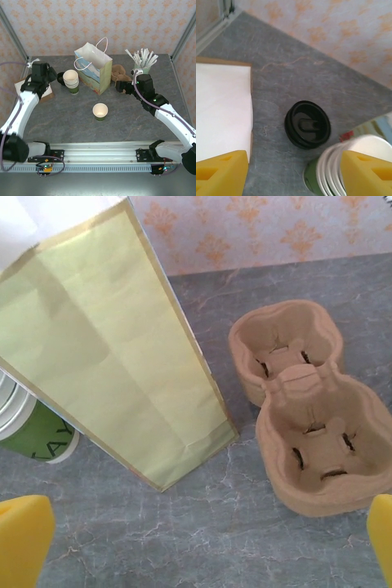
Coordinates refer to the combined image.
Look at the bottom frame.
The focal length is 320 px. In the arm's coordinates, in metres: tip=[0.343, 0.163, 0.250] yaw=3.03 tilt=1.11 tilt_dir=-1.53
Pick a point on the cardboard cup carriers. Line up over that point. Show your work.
Cardboard cup carriers: at (320, 441)
Spot straight below the gripper: (291, 583)
Gap right in the picture ≈ 0.046 m
Gap up in the picture ≈ 0.107 m
Picture right, in the arm's axes = (cos(yaw), sin(yaw)) = (cos(3.03), sin(3.03)) = (-0.994, 0.111)
Picture up, in the arm's axes = (-sin(yaw), cos(yaw)) = (-0.111, -0.994)
Move = gap right × picture right + gap up × picture up = 0.046 × (-0.994, 0.111) + 0.107 × (-0.111, -0.994) = (-0.058, -0.101) m
Goal = tip + move = (0.343, 0.163) + (-0.058, -0.101) = (0.285, 0.062) m
Distance to move = √((-0.058)² + (-0.101)²) = 0.116 m
Lined up before the move (within 0.02 m)? 0.116 ≥ 0.02, so no
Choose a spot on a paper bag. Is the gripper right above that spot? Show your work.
Paper bag: at (99, 351)
Spot straight below the gripper: (291, 583)
Gap right in the picture ≈ -0.083 m
Gap up in the picture ≈ 0.112 m
Picture right, in the arm's axes = (cos(yaw), sin(yaw)) = (cos(3.03), sin(3.03)) = (-0.994, 0.111)
Picture up, in the arm's axes = (-sin(yaw), cos(yaw)) = (-0.111, -0.994)
Move = gap right × picture right + gap up × picture up = -0.083 × (-0.994, 0.111) + 0.112 × (-0.111, -0.994) = (0.070, -0.121) m
Goal = tip + move = (0.343, 0.163) + (0.070, -0.121) = (0.413, 0.042) m
Distance to move = √(0.070² + (-0.121)²) = 0.140 m
Lined up (within 0.02 m)? 0.140 ≥ 0.02, so no
